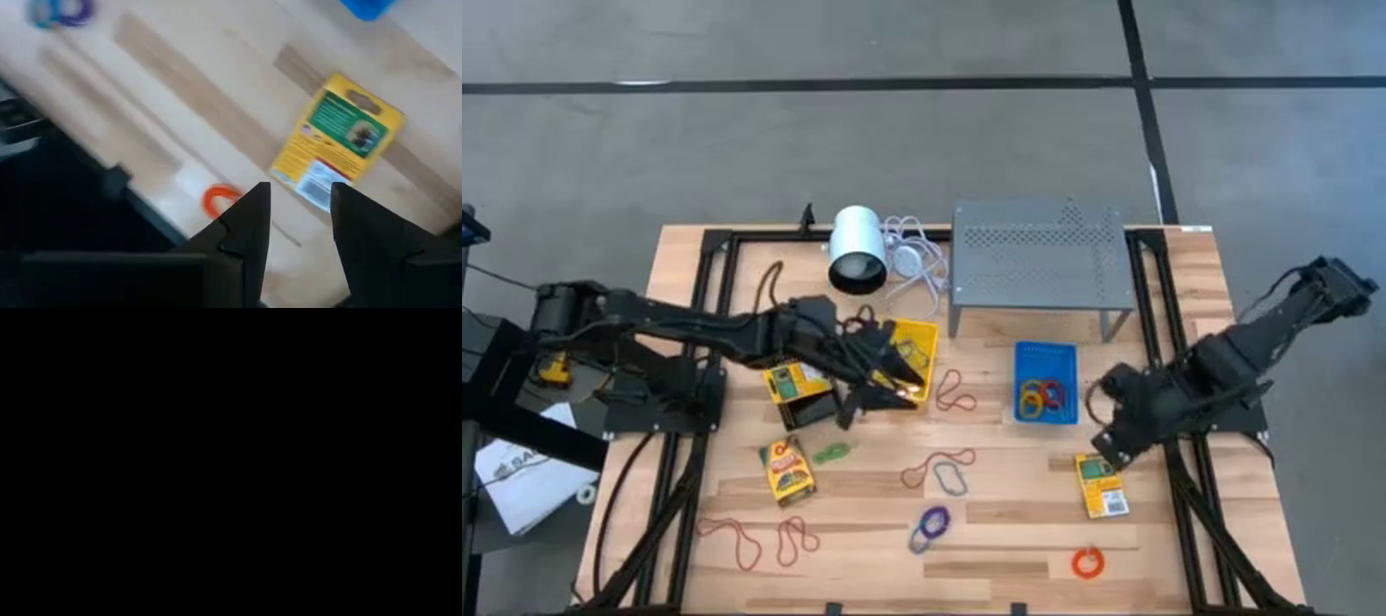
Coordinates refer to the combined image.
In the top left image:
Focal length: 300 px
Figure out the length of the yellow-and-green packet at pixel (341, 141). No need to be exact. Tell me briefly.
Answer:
close to 11 centimeters
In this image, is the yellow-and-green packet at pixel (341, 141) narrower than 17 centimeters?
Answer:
Yes
